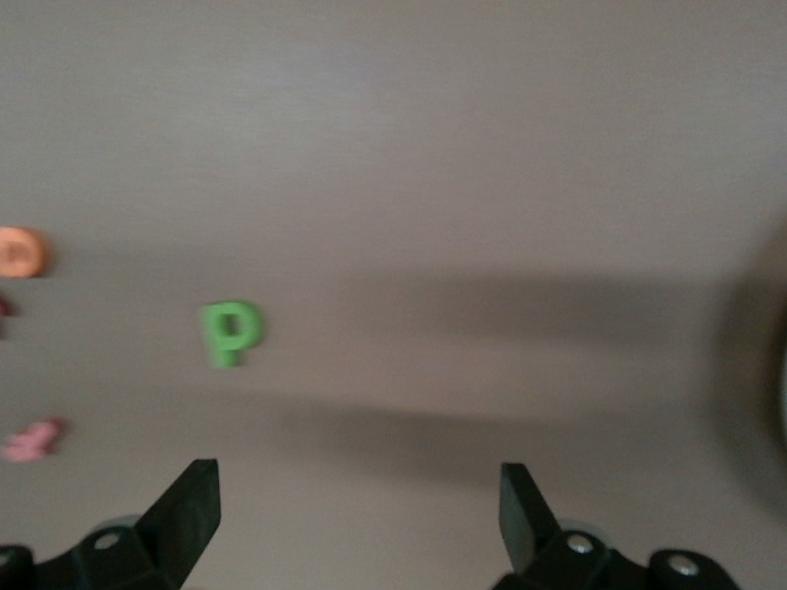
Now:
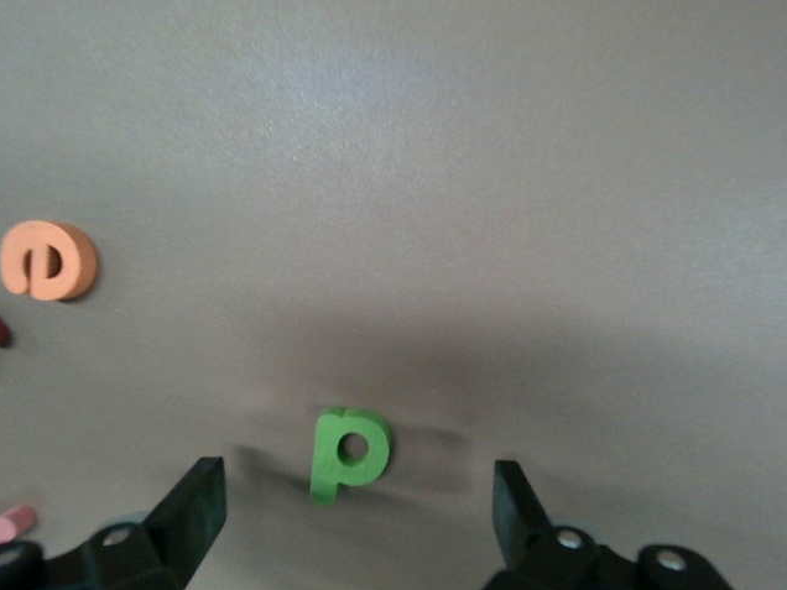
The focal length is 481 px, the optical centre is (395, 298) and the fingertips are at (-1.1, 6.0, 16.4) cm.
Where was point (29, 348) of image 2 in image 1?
[26, 312]
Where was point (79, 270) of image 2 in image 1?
[36, 253]
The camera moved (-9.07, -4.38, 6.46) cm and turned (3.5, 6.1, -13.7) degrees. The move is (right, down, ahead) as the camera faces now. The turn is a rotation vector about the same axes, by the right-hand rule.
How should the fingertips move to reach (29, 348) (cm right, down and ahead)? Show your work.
Match in image 1: (26, 312)
Lens distortion: small
With the camera's turn undone = (26, 312) rotated by (-3.5, -6.1, 13.7) degrees = (-57, 241)
Disparity in y = 241 - 348 = -107 px
Pixels from centre = 241 - 298 = -57 px
Depth = (focal length * move down - pixels from centre * move ahead) / disparity = (481 * (-4.38) - (-57) * 6.46) / (-107) = (-2106.78 - (-368.22)) / (-107) = -1738.56 / (-107) = 16.2 cm
Right of the camera: about -12.5 cm
Down from the camera: about 1.7 cm
From the fingertips = (right, down, depth) - fingertips = (-12.5, 1.7, 16.2) - (-1.1, 6.0, 16.4) = (-11.4, -4.3, -0.2) cm
Would closing now pinch that exact spot? no
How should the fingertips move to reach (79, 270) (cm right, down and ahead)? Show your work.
Match in image 1: (36, 253)
Lens distortion: small
With the camera's turn undone = (36, 253) rotated by (-3.5, -6.1, 13.7) degrees = (-26, 183)
Disparity in x = -26 - 79 = -105 px
Pixels from centre = -26 - 395 = -421 px
Depth = (focal length * move right - pixels from centre * move ahead) / disparity = (481 * (-9.07) - (-421) * 6.46) / (-105) = (-4362.67 - (-2719.66)) / (-105) = -1643.01 / (-105) = 15.6 cm
Right of the camera: about -10.4 cm
Down from the camera: about -0.9 cm
From the fingertips = (right, down, depth) - fingertips = (-10.4, -0.9, 15.6) - (-1.1, 6.0, 16.4) = (-9.3, -6.9, -0.8) cm
Would closing now pinch that exact spot? no
